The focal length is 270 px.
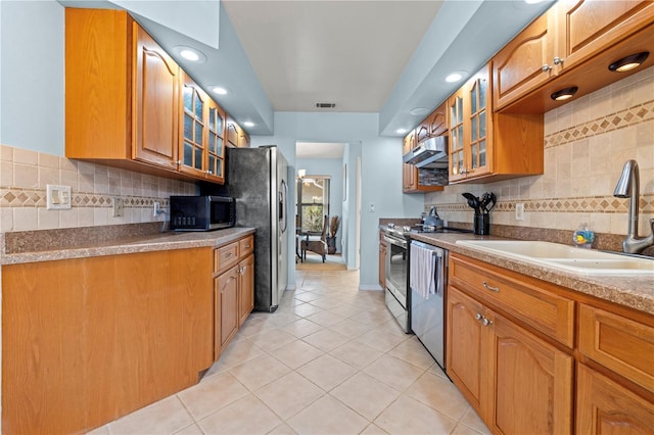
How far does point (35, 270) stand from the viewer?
1168mm

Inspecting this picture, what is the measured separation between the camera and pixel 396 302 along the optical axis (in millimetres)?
2654

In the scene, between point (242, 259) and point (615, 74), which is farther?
point (242, 259)

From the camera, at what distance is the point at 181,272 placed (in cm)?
161

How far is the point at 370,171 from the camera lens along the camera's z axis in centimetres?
378

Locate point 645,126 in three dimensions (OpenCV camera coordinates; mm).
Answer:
(1377, -396, 1185)

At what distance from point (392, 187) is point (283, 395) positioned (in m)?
2.88

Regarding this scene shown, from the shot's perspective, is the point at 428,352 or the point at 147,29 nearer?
the point at 147,29

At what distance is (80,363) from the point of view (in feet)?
4.25

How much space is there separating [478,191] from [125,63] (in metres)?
2.68

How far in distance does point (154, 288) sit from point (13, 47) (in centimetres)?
124

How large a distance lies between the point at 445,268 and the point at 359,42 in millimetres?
1875

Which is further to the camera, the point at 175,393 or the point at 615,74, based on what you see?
the point at 175,393

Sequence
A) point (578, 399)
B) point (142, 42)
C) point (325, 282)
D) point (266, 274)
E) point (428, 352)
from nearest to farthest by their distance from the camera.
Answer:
point (578, 399) < point (142, 42) < point (428, 352) < point (266, 274) < point (325, 282)

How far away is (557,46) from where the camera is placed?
1291 mm

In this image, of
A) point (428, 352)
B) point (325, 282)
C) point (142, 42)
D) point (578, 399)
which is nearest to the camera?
point (578, 399)

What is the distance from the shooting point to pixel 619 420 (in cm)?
71

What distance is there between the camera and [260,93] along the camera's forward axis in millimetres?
2924

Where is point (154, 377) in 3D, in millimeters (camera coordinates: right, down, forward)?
(-953, 885, 1516)

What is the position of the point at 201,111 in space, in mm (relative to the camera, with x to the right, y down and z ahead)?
(-1049, -887, 2295)

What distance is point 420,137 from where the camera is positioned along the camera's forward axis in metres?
3.10

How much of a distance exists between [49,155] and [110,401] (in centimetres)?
126

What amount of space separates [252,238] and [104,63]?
173cm
